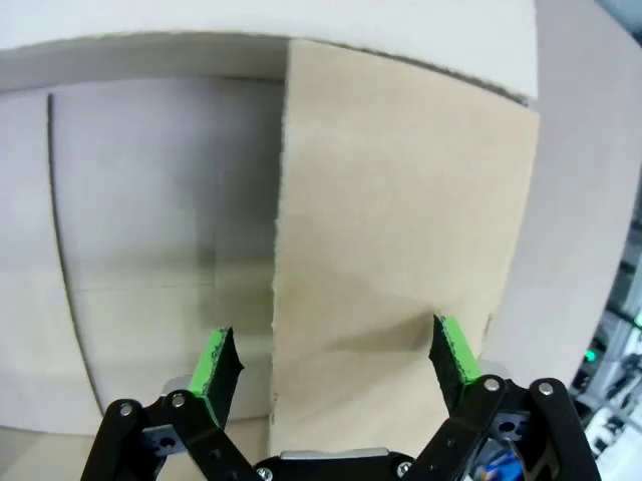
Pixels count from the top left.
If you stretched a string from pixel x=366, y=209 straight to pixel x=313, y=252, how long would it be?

Roughly 0.8 inches

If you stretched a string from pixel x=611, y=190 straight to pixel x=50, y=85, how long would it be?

Roughly 22.0 inches

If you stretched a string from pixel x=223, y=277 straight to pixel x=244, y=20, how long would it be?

Roughly 6.3 inches

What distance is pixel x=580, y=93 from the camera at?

Roughly 11.3 inches

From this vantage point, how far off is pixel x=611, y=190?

Roughly 14.2 inches

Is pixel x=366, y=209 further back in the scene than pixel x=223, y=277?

No

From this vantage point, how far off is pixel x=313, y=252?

Roughly 4.5 inches

